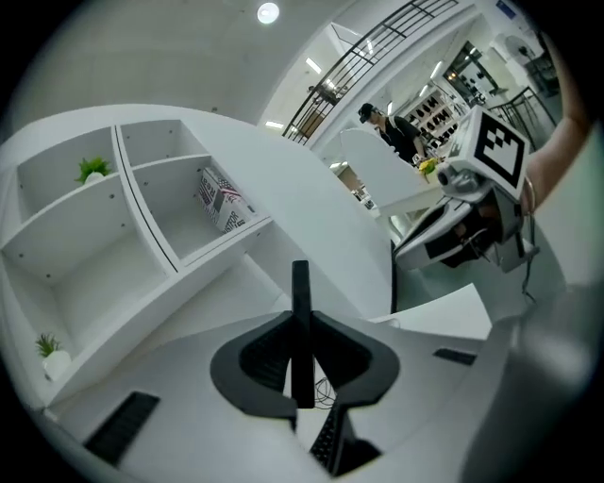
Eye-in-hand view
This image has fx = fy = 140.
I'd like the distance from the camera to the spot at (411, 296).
114.2 cm

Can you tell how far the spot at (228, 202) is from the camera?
40.8 cm

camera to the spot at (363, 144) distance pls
111.6 cm

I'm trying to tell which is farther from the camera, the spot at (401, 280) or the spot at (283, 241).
the spot at (401, 280)

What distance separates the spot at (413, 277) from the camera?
129.6 cm

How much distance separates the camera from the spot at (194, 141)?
40.5 cm

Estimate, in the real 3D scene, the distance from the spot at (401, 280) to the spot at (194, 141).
203.4 cm

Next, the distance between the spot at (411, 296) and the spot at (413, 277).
25.5 cm

